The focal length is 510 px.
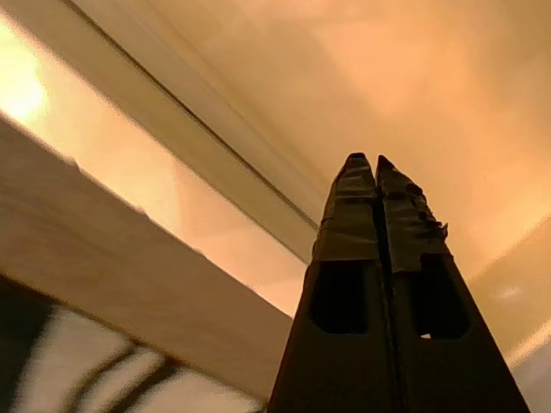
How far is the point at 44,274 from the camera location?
612mm

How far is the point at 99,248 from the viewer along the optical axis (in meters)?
0.616

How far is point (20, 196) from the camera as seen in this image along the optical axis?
563 mm

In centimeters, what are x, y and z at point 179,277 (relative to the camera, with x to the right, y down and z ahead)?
(-12.3, 9.1, 66.8)

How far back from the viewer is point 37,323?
25.10 inches

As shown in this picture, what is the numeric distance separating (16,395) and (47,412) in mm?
50

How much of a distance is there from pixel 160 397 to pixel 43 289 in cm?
24.5

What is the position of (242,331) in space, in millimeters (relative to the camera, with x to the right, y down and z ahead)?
(-46, 181, 742)

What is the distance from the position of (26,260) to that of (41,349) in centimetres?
13.0

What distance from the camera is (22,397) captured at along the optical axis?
2.222 feet

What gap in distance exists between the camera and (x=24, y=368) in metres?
0.660

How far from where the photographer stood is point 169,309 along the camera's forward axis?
0.686 metres

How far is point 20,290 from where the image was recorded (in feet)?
2.007

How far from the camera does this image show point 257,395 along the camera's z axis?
811 millimetres

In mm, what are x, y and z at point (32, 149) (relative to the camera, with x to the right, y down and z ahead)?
(-247, -59, 542)
